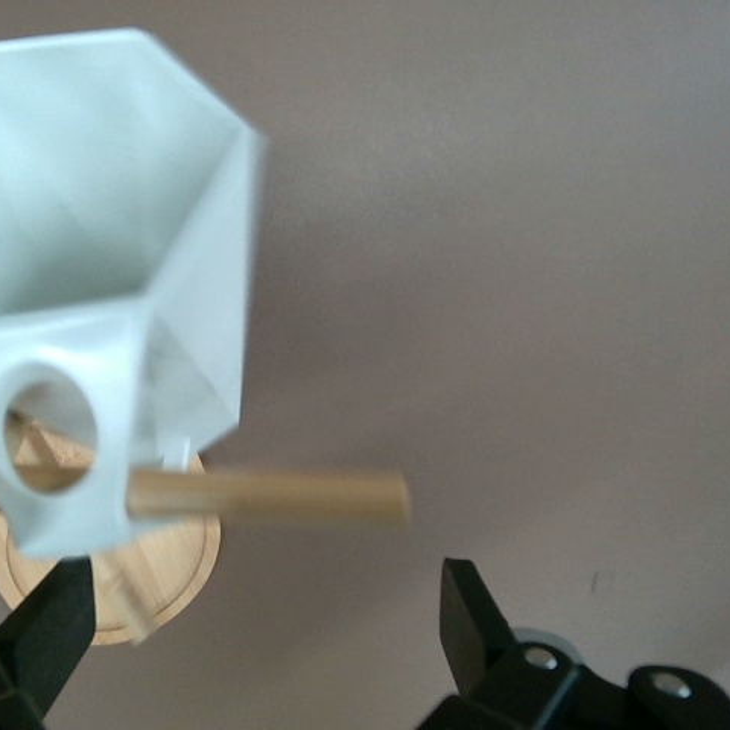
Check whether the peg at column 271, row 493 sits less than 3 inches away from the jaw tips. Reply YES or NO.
YES
